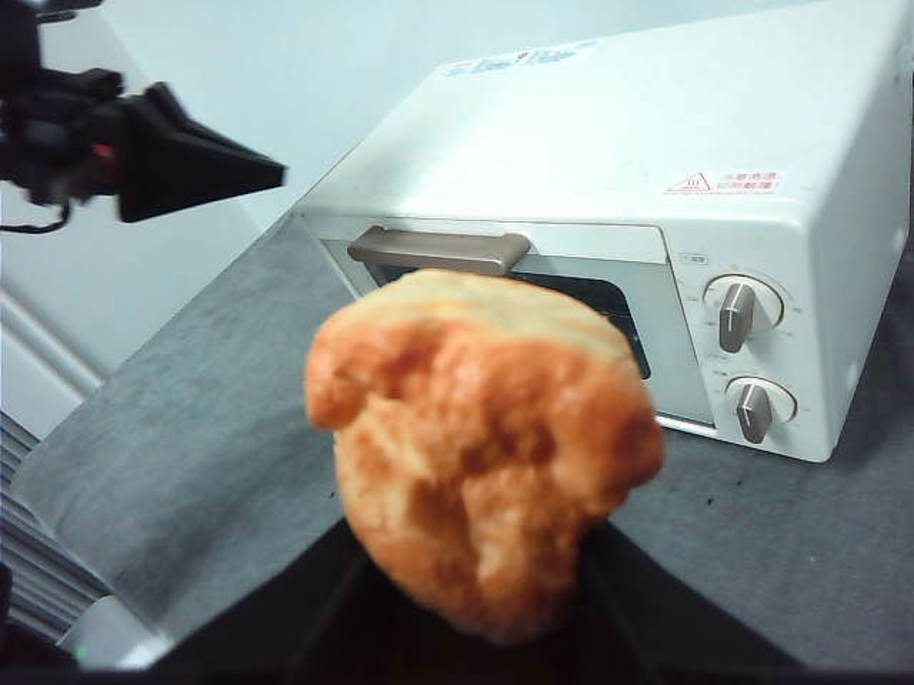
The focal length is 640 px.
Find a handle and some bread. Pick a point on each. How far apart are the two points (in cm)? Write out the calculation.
Handle: at (490, 256), depth ≈ 36.0 cm
Bread: at (483, 400), depth ≈ 7.6 cm
Gap across the image ≈ 5.6 cm
Depth gap = 36.0 - 7.6 = 28.4 cm
Total distance = √(gap across the image² + depth gap²) = √(5.6² + 28.4²) = 28.9 cm
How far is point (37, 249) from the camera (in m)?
1.35
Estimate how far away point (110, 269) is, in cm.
146.3
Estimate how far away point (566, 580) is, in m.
0.08
